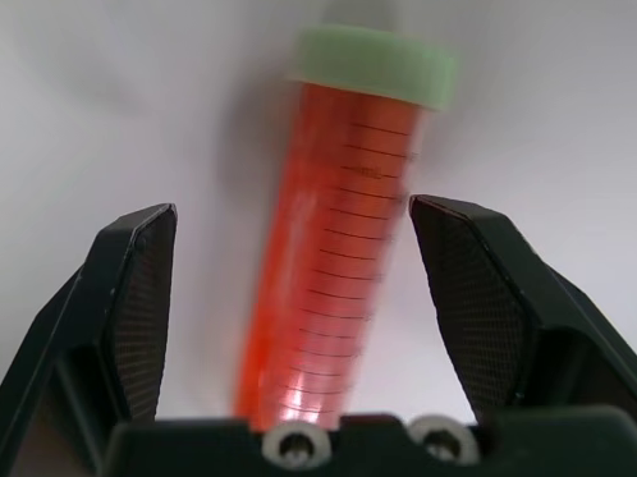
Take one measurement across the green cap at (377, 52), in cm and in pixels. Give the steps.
Actual size ~ 1.2 cm
Opposite edges: (369, 94), (383, 30)
Size in pixels = sqrt((383 - 369)**2 + (94 - 30)**2) = 66 px
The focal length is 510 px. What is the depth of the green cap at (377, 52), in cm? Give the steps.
Distance from the camera = focal length * actual size / size in pixels = 510 * 1.2 / 66 = 9.3 cm
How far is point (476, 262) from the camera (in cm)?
7.6
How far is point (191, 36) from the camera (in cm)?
12.5
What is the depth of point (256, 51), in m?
0.12
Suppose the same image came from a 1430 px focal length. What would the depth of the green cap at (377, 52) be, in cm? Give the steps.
Distance from the camera = focal length * actual size / size in pixels = 1430 * 1.2 / 66 = 26.0 cm
